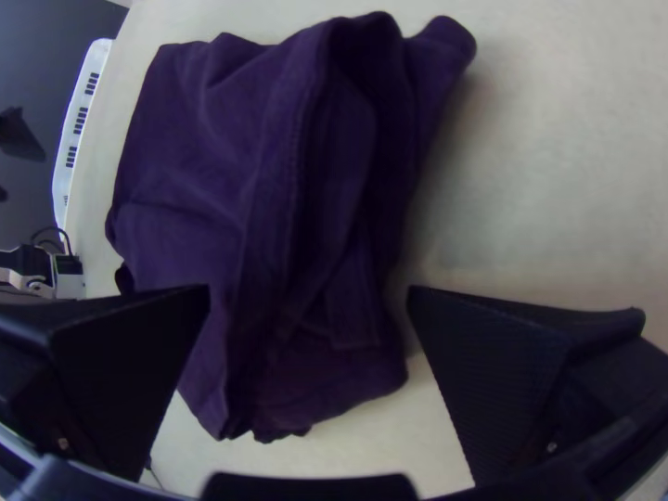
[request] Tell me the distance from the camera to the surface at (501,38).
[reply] The surface at (501,38) sits about 10 cm away.
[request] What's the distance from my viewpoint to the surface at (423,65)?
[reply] 9 cm.
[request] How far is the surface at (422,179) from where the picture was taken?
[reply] Somewhere near 13 cm.
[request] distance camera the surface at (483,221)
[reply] The camera is 12 cm from the surface at (483,221).
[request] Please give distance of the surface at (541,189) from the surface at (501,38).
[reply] That's roughly 7 cm.
